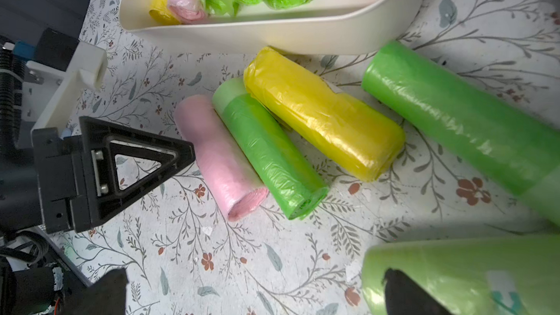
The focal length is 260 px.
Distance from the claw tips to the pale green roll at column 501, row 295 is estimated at 134 mm.
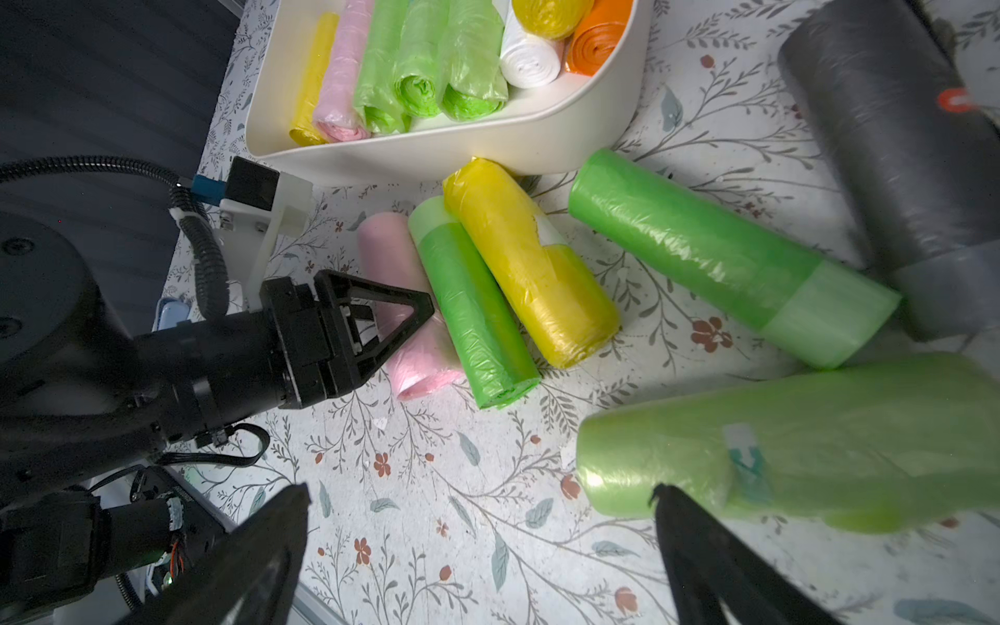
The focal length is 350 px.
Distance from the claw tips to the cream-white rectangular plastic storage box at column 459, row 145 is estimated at 200 mm.
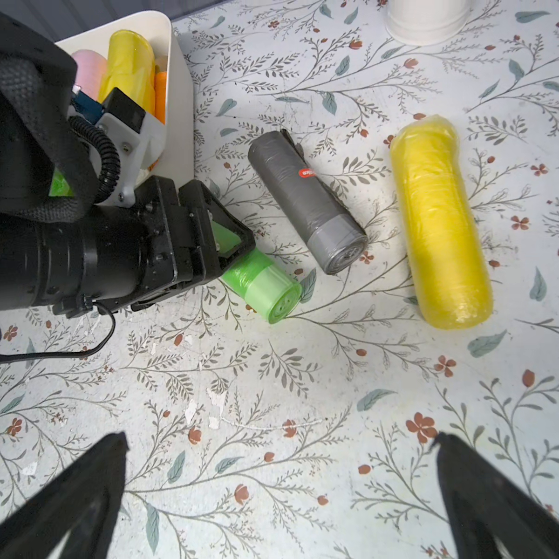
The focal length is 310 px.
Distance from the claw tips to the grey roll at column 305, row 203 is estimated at 214 mm.
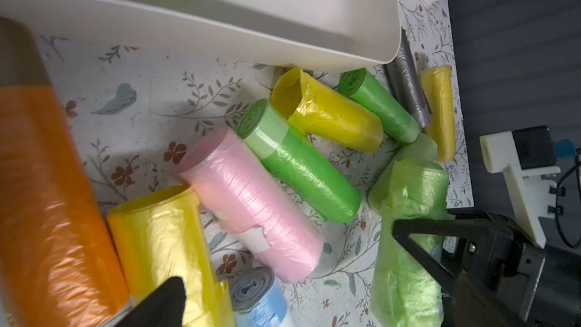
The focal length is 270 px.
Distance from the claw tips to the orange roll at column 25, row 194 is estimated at 139 mm.
